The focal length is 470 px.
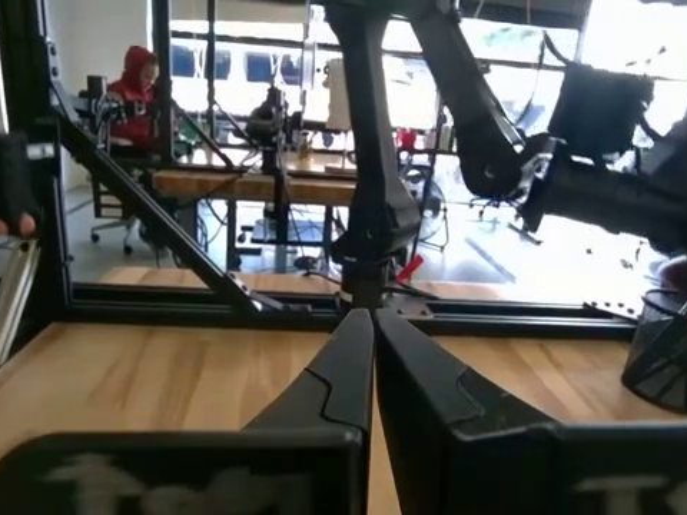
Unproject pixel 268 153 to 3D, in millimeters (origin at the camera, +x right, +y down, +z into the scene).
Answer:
(-258, -356, 1597)

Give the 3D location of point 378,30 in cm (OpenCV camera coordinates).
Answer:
(3.7, -23.8, 48.7)

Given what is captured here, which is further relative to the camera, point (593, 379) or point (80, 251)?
point (80, 251)

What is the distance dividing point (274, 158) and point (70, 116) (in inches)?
45.36

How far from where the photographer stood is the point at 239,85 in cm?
388.8

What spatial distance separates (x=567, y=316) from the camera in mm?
629

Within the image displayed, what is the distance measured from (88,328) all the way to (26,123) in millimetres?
219

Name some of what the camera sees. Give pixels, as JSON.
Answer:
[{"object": "black mesh cup", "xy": [683, 351]}]

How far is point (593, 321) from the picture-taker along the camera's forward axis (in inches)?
23.54

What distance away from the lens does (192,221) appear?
1572mm

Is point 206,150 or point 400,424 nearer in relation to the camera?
point 400,424

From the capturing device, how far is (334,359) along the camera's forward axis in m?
0.078

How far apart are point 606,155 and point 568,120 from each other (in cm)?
4.3

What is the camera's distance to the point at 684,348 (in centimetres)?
45.2

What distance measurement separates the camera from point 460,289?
0.678 meters

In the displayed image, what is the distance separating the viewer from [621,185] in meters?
0.405

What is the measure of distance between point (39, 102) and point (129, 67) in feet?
9.788
